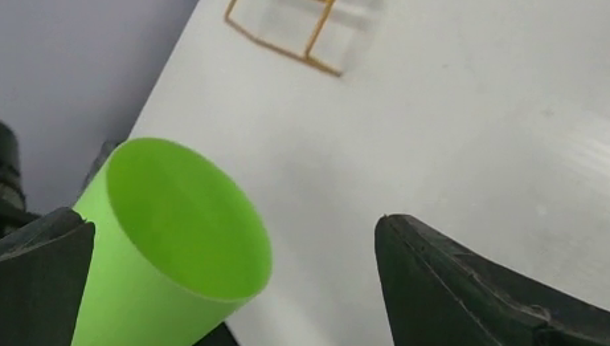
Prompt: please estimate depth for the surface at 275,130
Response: 0.571 m

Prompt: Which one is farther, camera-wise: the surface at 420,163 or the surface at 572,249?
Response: the surface at 420,163

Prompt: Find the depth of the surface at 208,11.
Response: 0.722 m

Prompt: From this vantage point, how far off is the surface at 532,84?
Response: 0.396 m

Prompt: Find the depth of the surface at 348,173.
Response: 0.490 m

